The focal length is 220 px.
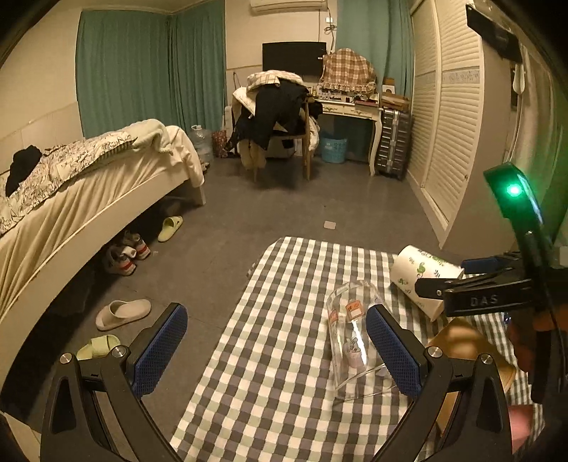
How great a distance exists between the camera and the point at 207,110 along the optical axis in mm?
2610

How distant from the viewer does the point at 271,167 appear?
2.14 m

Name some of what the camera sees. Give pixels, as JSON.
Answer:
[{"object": "bed", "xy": [70, 199]}, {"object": "clear glass", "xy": [355, 338]}]

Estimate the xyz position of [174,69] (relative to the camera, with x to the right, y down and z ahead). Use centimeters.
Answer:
(-151.3, -260.2, 223.9)

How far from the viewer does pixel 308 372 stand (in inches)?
6.91

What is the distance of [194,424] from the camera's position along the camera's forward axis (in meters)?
0.13

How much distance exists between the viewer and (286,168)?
2.09m

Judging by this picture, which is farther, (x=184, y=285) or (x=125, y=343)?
(x=184, y=285)

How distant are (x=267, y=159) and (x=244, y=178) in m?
0.55

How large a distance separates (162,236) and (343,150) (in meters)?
1.97

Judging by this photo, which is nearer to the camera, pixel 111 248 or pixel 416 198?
pixel 111 248

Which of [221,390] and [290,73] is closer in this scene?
[221,390]

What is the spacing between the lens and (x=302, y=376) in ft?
0.57

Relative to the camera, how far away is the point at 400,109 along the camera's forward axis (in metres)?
1.56

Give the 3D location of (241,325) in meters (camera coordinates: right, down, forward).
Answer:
(-0.036, 0.087, 0.219)

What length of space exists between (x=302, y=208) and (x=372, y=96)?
4.998 ft

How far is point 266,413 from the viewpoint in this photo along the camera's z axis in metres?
0.14

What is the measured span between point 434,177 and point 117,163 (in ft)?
6.81
